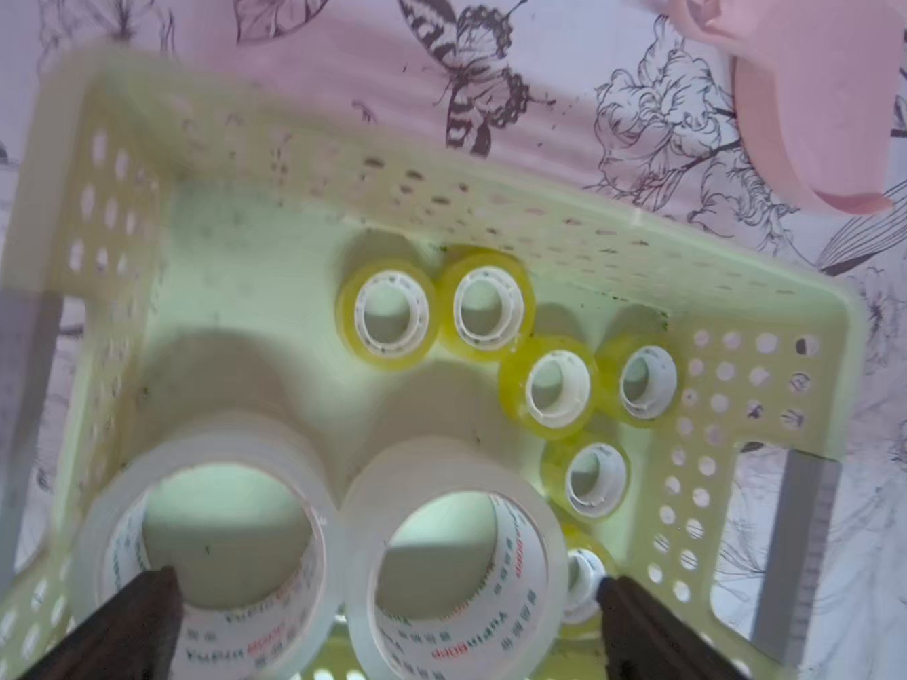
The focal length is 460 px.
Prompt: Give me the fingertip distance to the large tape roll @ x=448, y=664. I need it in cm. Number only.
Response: 13.5

